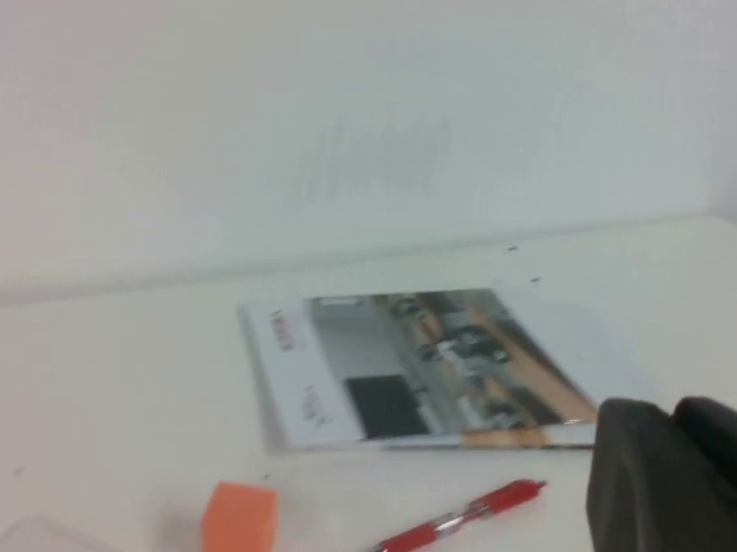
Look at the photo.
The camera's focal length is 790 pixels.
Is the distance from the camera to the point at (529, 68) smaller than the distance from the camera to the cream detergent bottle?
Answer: The camera can't see the cream detergent bottle from here.
Which one is less deep in the scene, the slim red pen or the point at (346, 206)?
Answer: The slim red pen, I think.
